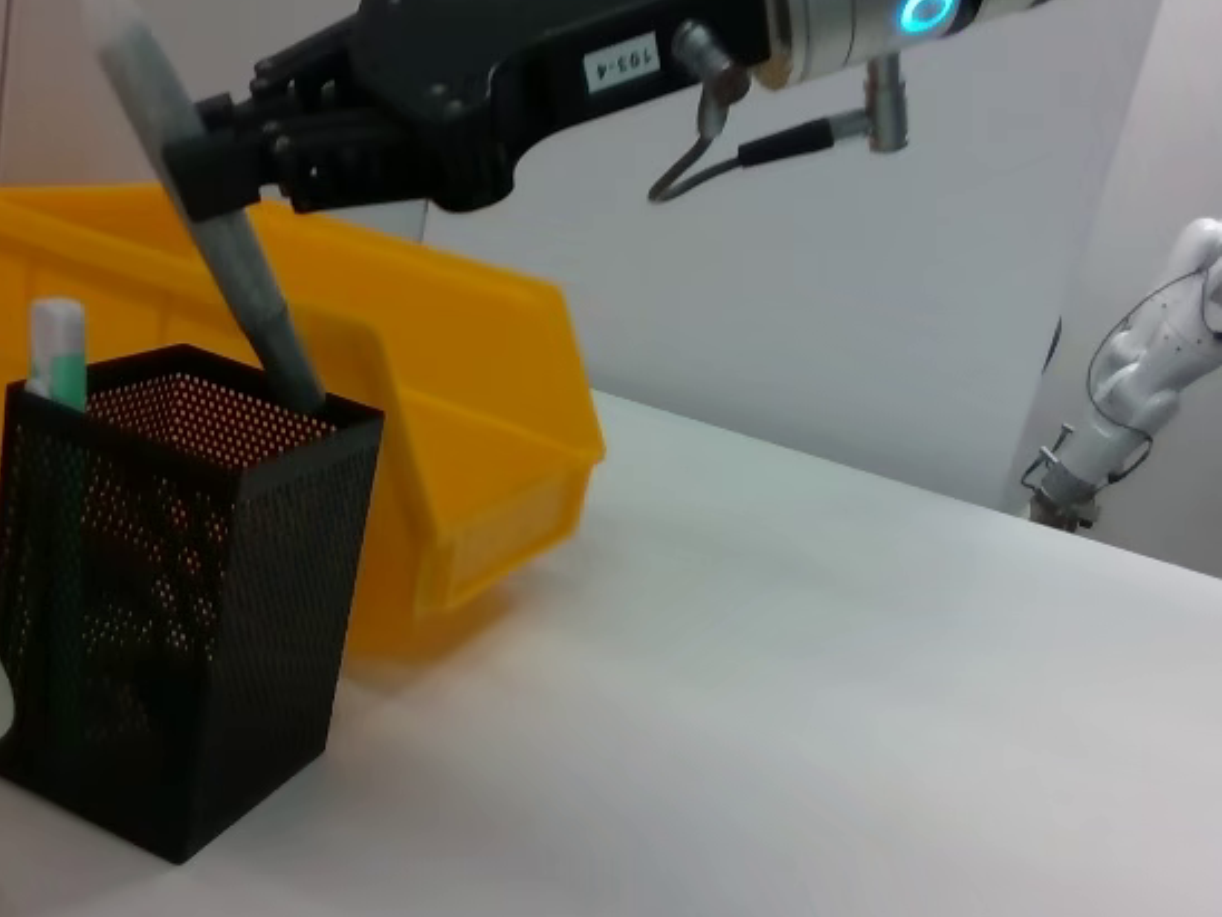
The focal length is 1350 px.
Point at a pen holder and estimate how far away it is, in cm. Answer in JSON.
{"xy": [179, 532], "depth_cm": 32.8}
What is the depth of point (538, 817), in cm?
40.3
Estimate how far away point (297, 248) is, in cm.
58.7
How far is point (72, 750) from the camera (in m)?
0.36
